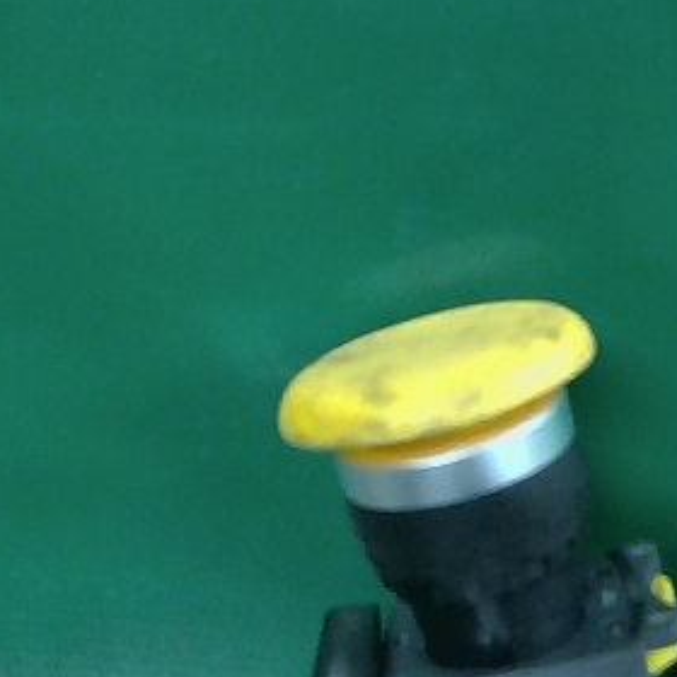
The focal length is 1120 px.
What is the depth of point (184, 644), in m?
0.165
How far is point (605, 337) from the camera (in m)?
0.155
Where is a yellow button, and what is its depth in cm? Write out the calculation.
Location: (431, 378)
Endpoints: (281, 411), (593, 342)
Span in the image = √((593 − 281)² + (411 − 342)²) = 320 px
Actual span ≈ 4.1 cm
Distance from the camera = focal length × actual span ÷ span in the image = 1120 × 4.1 ÷ 320 = 14.3 cm
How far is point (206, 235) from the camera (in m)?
0.152
